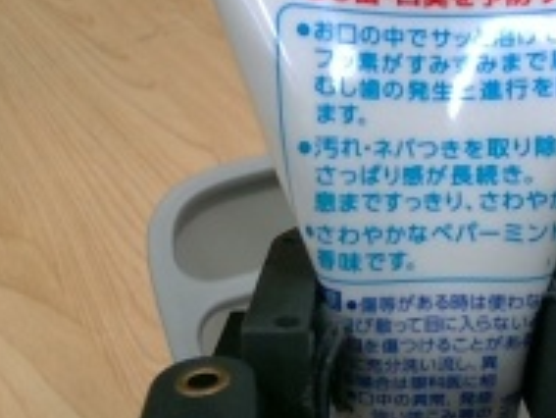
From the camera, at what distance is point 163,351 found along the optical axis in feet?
0.855

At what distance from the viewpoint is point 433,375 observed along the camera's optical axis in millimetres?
80

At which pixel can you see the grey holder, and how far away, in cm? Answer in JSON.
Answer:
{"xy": [189, 228], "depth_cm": 15.4}

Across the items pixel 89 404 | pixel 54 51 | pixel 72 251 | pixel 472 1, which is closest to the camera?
pixel 472 1

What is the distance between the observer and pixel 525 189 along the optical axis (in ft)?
0.238

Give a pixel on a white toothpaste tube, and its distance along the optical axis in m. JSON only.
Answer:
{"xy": [439, 95], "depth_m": 0.071}

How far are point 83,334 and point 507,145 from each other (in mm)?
229

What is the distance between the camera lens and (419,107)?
0.235 feet

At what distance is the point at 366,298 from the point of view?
78mm

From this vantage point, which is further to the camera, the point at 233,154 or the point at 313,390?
the point at 233,154

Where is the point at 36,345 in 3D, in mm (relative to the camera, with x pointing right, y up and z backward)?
(-93, -54, -266)

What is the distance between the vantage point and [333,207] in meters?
0.076

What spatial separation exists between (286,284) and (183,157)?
26.2 cm

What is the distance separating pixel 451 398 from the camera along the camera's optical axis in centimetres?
8.0

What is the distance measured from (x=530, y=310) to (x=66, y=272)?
0.246 m

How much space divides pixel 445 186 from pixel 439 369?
0.024 metres

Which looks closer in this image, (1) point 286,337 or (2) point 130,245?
(1) point 286,337

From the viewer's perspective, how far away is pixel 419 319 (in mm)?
78

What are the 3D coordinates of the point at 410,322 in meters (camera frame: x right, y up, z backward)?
(0.017, -0.014, -0.078)
